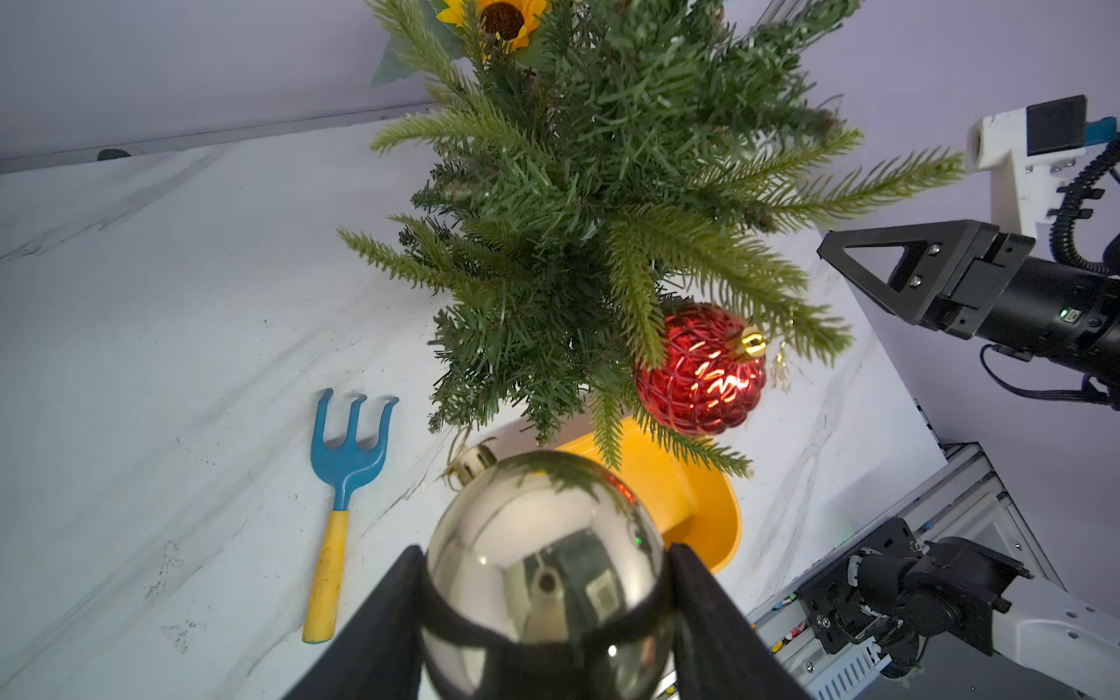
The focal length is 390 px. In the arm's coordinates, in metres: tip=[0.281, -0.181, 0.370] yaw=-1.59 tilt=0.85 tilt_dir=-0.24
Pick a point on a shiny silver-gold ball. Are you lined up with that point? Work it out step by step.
Shiny silver-gold ball: at (546, 550)
Spot straight below the gripper: (552, 567)
Error right in the picture ≈ -0.008 m
Error up in the picture ≈ 0.007 m
Picture right, in the arm's axes = (cos(yaw), sin(yaw)) = (cos(-1.59), sin(-1.59)) = (-0.019, -1.000)
Picture up, in the arm's axes = (-sin(yaw), cos(yaw)) = (1.000, -0.019)
Move = error right * picture right + error up * picture up = -0.008 * (-0.019, -1.000) + 0.007 * (1.000, -0.019) = (0.007, 0.008) m
New position = tip + move = (0.281, -0.181) + (0.007, 0.008) = (0.288, -0.173) m
Distance to move = sqrt(0.007^2 + 0.008^2) = 0.011 m
Lined up (within 0.02 m)? 0.011 < 0.02, so yes
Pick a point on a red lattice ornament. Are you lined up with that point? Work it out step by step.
Red lattice ornament: at (702, 395)
Spot straight below the gripper: (552, 567)
Error right in the picture ≈ 0.071 m
Error up in the picture ≈ 0.051 m
Picture right, in the arm's axes = (cos(yaw), sin(yaw)) = (cos(-1.59), sin(-1.59)) = (-0.019, -1.000)
Picture up, in the arm's axes = (-sin(yaw), cos(yaw)) = (1.000, -0.019)
Move = error right * picture right + error up * picture up = 0.071 * (-0.019, -1.000) + 0.051 * (1.000, -0.019) = (0.050, -0.072) m
New position = tip + move = (0.281, -0.181) + (0.050, -0.072) = (0.331, -0.253) m
Distance to move = sqrt(0.050^2 + (-0.072)^2) = 0.088 m
Lined up (within 0.02 m)? 0.088 >= 0.02, so no
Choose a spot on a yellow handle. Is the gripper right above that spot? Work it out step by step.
Yellow handle: at (332, 557)
Spot straight below the gripper: (552, 567)
Error right in the picture ≈ -0.127 m
Error up in the picture ≈ -0.030 m (measured in the arm's xy plane; from this camera angle, the point appears above the landing spot)
Picture right, in the arm's axes = (cos(yaw), sin(yaw)) = (cos(-1.59), sin(-1.59)) = (-0.019, -1.000)
Picture up, in the arm's axes = (-sin(yaw), cos(yaw)) = (1.000, -0.019)
Move = error right * picture right + error up * picture up = -0.127 * (-0.019, -1.000) + (-0.030) * (1.000, -0.019) = (-0.028, 0.128) m
New position = tip + move = (0.281, -0.181) + (-0.028, 0.128) = (0.253, -0.053) m
Distance to move = sqrt((-0.028)^2 + 0.128^2) = 0.131 m
Lined up (within 0.02 m)? 0.131 >= 0.02, so no
